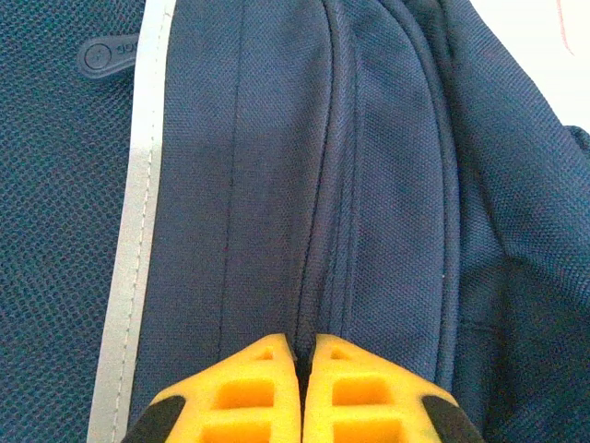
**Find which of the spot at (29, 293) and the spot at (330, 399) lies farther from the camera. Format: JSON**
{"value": "spot at (29, 293)"}

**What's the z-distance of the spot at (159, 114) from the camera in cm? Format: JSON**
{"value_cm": 11.7}

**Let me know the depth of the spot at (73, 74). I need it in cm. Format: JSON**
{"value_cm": 12.4}

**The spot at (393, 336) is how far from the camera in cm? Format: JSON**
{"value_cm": 10.3}

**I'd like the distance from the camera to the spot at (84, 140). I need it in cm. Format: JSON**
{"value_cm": 12.1}

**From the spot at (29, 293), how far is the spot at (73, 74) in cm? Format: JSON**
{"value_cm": 7.4}

